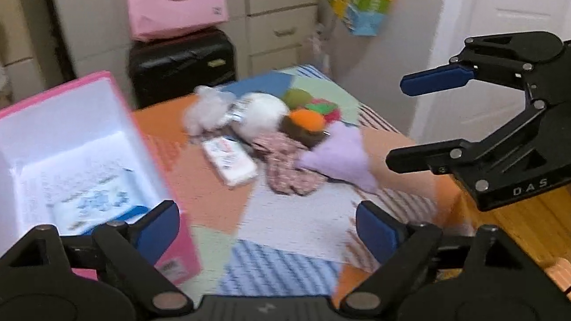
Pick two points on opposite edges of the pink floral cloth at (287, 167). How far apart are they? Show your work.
True size ≈ 9.4 cm
Edges: (265, 133), (305, 194)
Size in the image = √((305 − 265)² + (194 − 133)²) = 73 px
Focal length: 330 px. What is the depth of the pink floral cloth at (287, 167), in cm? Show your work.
Distance = focal length × true size ÷ size in the image = 330 × 9.4 ÷ 73 = 42.5 cm
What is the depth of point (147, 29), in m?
0.953
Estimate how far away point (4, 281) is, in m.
0.052
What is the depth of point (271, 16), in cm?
131.3
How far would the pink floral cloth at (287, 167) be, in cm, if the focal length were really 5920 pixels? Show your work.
Distance = focal length × true size ÷ size in the image = 5920 × 9.4 ÷ 73 = 762.3 cm
